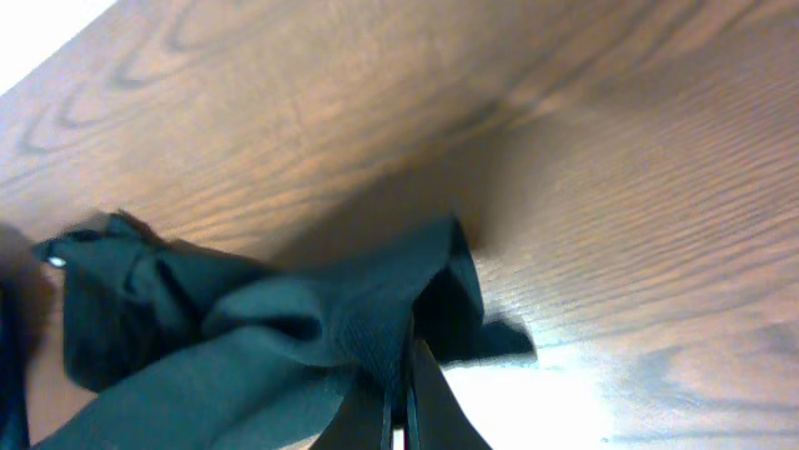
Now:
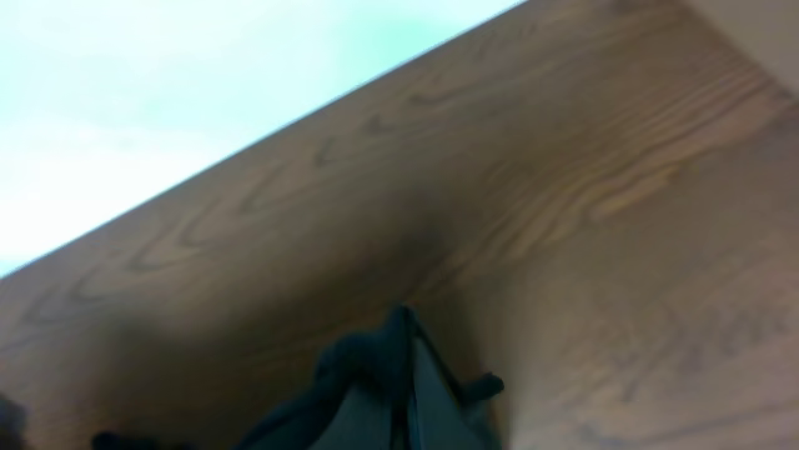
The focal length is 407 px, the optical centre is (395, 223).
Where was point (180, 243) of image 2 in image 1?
[169, 46]
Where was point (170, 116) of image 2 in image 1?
out of view
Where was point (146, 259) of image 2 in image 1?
[133, 70]
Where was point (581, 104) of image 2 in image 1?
out of view
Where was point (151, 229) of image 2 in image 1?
[134, 29]
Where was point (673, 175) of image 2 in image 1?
out of view
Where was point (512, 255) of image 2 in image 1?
[684, 41]
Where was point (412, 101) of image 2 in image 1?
out of view
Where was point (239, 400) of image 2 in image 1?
[255, 250]
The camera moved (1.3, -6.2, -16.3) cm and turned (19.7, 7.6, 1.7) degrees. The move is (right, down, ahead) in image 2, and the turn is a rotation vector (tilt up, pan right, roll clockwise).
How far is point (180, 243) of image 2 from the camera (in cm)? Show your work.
Match in image 1: (169, 46)
Lens distortion: small
With the camera's turn undone = (169, 46) rotated by (-19.7, -7.6, -1.7) degrees = (112, 196)
Disparity in x = 112 - 180 = -68 px
Pixels from centre = 112 - 395 = -283 px
Depth = (focal length × move right - pixels from centre × move ahead) / disparity = (407 × 1.3 - (-283) × (-16.3)) / (-68) = (529.1 - 4612.9) / (-68) = -4083.8 / (-68) = 60.1 cm
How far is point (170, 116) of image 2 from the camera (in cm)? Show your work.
Match in image 1: out of view, so can't triangulate
Depth by eye ≈ 54.0 cm
